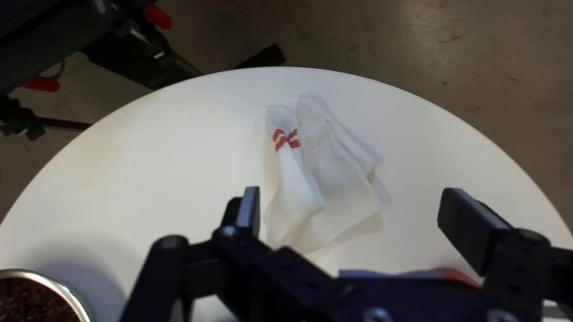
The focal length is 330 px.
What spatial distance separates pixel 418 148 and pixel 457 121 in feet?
0.202

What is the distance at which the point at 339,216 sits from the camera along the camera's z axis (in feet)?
1.500

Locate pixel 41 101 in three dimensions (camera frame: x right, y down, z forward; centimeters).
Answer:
(-90.9, -22.4, 122.0)

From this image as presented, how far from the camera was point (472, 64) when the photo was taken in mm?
1189

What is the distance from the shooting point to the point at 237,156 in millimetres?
455

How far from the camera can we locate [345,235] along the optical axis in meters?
0.459

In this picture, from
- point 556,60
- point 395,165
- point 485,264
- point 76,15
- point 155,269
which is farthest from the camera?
point 556,60

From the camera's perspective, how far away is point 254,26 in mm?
1201

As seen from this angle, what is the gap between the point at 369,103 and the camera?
444 mm

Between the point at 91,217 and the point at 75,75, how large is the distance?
979 mm

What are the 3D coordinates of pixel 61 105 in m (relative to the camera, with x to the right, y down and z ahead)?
(-0.836, -0.207, 1.217)

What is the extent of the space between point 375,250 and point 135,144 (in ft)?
1.205

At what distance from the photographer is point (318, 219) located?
45.8 centimetres

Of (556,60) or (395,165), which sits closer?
(395,165)

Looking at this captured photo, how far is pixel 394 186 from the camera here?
451 millimetres

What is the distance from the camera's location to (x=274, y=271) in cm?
8.9

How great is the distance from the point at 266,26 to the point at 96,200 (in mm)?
938

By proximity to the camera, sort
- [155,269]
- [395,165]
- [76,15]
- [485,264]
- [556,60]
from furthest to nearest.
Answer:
[556,60], [395,165], [76,15], [485,264], [155,269]

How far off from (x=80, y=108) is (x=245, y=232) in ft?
4.418

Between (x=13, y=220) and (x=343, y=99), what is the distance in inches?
19.56

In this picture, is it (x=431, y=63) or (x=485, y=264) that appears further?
(x=431, y=63)

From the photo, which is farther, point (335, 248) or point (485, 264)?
point (335, 248)

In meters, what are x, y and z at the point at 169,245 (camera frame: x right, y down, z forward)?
(-0.037, 0.026, 0.103)
